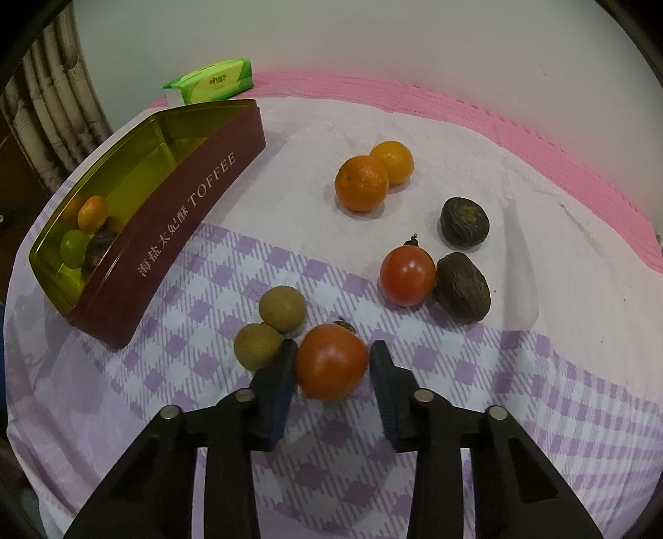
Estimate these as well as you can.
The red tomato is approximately 3.2 centimetres in width.
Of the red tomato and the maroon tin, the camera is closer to the red tomato.
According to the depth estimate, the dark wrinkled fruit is 11.3 centimetres from the camera.
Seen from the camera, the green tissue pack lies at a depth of 27.0 centimetres.
